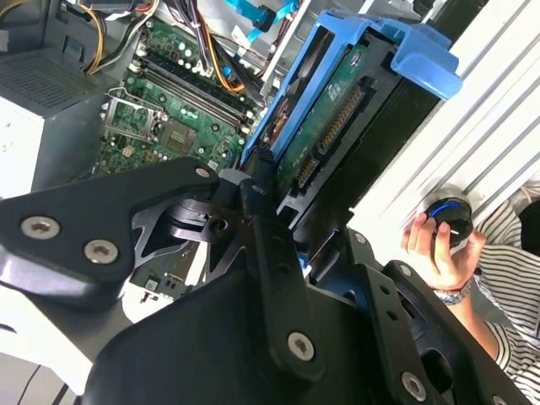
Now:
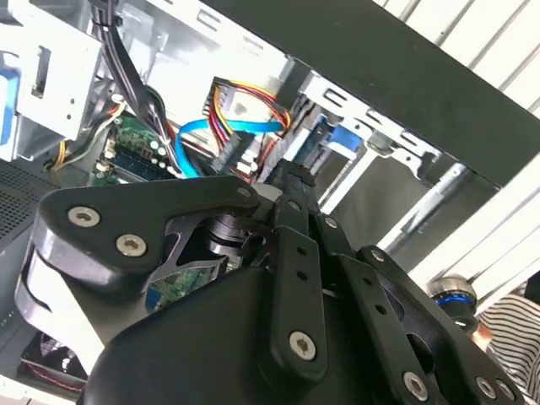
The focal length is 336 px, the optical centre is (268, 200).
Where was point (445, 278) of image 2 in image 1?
[441, 190]
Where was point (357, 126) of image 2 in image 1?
out of view
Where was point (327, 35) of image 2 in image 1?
out of view
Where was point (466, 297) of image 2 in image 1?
[461, 205]
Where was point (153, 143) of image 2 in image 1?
[181, 45]
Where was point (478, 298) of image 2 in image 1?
[475, 209]
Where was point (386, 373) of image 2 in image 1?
on the gripper
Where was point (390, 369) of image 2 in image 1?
on the gripper
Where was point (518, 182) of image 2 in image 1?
[507, 86]
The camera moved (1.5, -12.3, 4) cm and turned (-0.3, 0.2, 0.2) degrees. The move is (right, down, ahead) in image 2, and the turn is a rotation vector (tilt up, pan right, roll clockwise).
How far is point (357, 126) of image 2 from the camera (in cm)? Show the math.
Same point in image 1: out of view, so can't triangulate
Estimated depth ≈ 18.1 cm
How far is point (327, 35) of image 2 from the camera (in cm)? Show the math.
Same point in image 1: out of view, so can't triangulate
Estimated depth ≈ 14.6 cm
